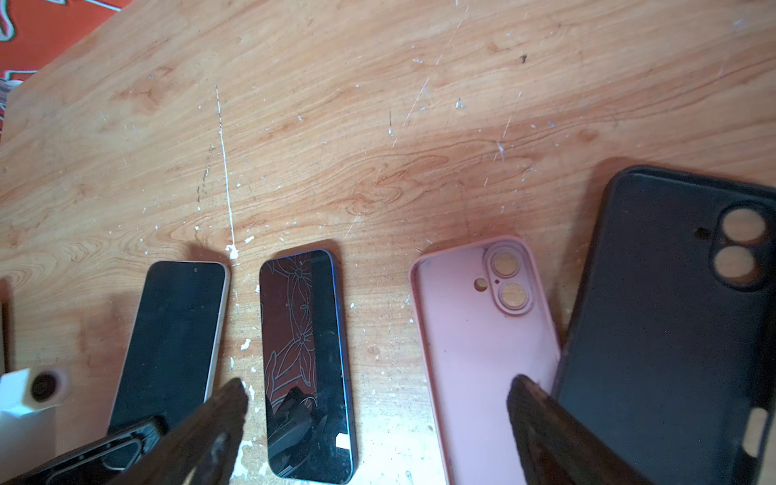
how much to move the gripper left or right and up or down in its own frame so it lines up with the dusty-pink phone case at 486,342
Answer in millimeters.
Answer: right: 63 millimeters, down: 38 millimeters
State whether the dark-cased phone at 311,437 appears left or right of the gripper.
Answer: left
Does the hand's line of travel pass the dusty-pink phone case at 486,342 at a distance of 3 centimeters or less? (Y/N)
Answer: N
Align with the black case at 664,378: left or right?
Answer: right
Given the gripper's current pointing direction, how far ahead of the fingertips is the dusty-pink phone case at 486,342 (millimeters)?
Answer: approximately 57 millimeters
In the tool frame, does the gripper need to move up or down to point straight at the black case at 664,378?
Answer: down
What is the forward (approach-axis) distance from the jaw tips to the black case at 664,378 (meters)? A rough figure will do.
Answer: approximately 0.03 meters
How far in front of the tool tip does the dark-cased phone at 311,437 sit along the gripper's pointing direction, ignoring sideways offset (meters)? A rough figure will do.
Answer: approximately 0.05 meters
